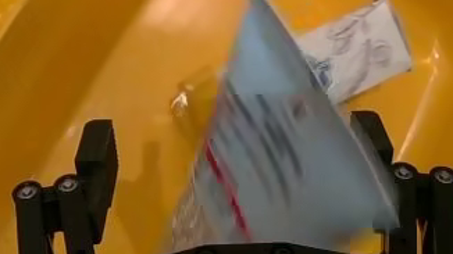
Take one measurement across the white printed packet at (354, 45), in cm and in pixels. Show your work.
Real span ≈ 3.3 cm
Opposite edges: (341, 16), (372, 86)
Span in pixels = √((372 − 341)² + (86 − 16)²) = 77 px
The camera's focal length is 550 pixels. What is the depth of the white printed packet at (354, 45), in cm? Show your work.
Depth = focal length × real span ÷ span in pixels = 550 × 3.3 ÷ 77 = 23.6 cm
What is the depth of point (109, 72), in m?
0.257
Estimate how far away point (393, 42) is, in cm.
22.6
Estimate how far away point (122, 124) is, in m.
0.258
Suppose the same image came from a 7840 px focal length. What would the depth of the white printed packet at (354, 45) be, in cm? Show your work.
Depth = focal length × real span ÷ span in pixels = 7840 × 3.3 ÷ 77 = 336.0 cm
